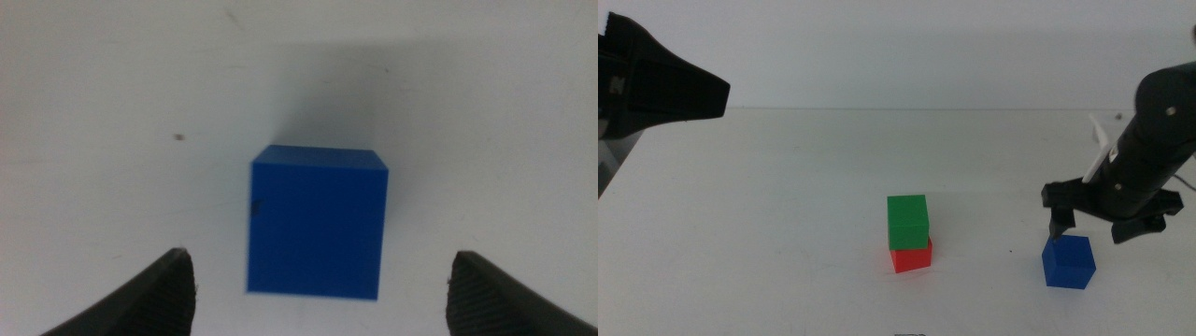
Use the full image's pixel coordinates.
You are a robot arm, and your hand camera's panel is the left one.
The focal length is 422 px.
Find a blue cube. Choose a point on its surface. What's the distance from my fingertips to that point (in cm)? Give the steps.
Where the fingertips would meet: at (322, 279), depth ≈ 11.9 cm
Blue cube: at (318, 219), depth ≈ 15.2 cm
Forward = object depth - fingertip depth = 15.2 - 11.9 = 3.3 cm
Right of the fingertips ≈ 0.0 cm
Down from the fingertips ≈ -1.3 cm
Straight-line distance = √(forward² + right² + down²) = √(3.3² + 0.0² + (-1.3)²) = 3.5 cm
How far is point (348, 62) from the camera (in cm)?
19.1
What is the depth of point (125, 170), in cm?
20.8
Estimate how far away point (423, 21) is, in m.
0.19
